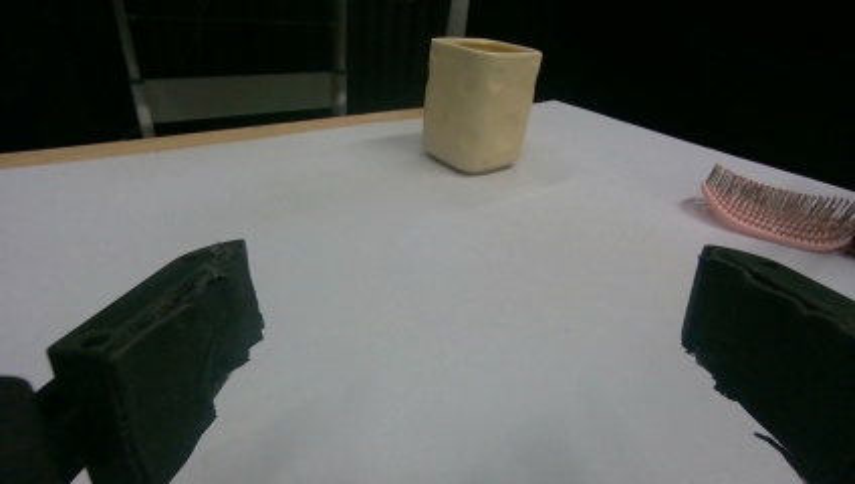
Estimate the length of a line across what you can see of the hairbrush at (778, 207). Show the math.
Actual size ≈ 4.6 cm
Edge pixels: (770, 241), (783, 188)
Apparent size = √((783 − 770)² + (241 − 188)²) = 55 px
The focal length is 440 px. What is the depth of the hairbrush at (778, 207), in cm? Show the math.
Distance = focal length × actual size ÷ apparent size = 440 × 4.6 ÷ 55 = 36.8 cm
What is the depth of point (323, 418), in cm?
17.5
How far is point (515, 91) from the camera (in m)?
0.39
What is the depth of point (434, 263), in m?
0.28
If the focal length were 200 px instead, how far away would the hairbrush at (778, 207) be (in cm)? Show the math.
Distance = focal length × actual size ÷ apparent size = 200 × 4.6 ÷ 55 = 16.7 cm
